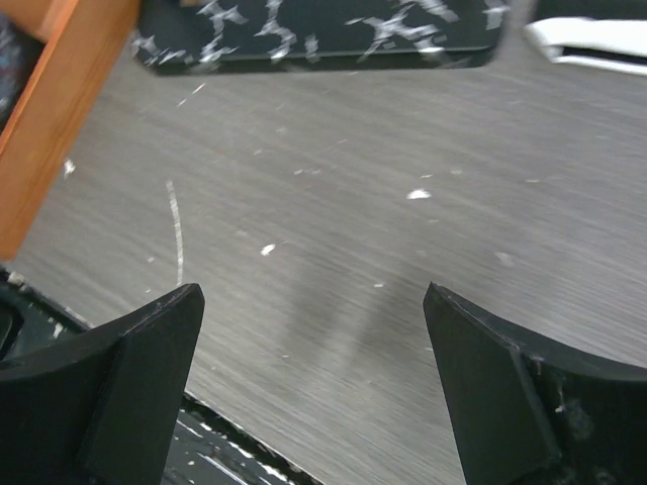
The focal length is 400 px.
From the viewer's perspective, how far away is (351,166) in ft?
0.873

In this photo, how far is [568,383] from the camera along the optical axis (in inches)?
2.58

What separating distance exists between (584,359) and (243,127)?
0.261 metres

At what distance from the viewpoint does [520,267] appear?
234mm

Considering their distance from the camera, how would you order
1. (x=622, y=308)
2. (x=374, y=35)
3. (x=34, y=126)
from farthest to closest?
1. (x=34, y=126)
2. (x=374, y=35)
3. (x=622, y=308)

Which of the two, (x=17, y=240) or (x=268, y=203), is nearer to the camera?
(x=268, y=203)

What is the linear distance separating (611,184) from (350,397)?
0.200m

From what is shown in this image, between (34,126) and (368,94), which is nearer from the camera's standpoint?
(368,94)

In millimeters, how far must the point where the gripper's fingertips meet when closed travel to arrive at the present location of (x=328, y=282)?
112

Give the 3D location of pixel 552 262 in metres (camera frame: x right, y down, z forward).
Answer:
(0.137, 0.009, 0.230)

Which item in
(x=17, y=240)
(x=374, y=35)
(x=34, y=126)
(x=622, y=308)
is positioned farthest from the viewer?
(x=17, y=240)

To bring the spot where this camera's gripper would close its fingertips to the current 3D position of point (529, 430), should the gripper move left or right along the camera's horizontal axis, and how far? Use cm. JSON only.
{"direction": "right", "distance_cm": 4.4}

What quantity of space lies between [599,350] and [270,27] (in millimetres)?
287

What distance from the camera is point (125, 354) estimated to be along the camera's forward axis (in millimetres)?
91

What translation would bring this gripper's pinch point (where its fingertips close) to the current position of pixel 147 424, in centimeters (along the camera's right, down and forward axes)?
(-4.2, 2.9, -4.7)

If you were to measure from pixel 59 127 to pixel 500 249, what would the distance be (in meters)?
0.336

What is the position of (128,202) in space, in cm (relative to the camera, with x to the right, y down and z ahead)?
(-14.7, -3.5, 30.6)

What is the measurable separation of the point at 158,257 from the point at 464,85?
0.244 m

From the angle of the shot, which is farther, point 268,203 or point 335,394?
point 268,203

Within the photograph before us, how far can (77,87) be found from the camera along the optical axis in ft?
1.007

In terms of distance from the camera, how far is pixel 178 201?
29.5 cm

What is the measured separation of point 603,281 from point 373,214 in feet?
0.448

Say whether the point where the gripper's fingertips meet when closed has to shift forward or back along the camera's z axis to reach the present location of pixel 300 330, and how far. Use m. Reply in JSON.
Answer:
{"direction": "forward", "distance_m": 0.112}

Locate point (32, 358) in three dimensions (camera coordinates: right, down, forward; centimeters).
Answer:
(-5.9, 2.3, 8.1)

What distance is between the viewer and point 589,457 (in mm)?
64

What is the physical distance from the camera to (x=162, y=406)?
11.2 cm

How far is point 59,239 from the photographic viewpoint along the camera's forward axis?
318 millimetres
